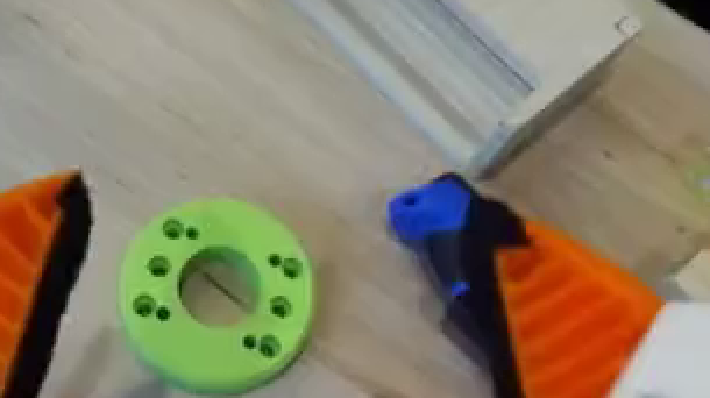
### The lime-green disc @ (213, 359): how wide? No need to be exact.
~85 mm

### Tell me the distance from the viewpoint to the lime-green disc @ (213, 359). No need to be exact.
~363 mm

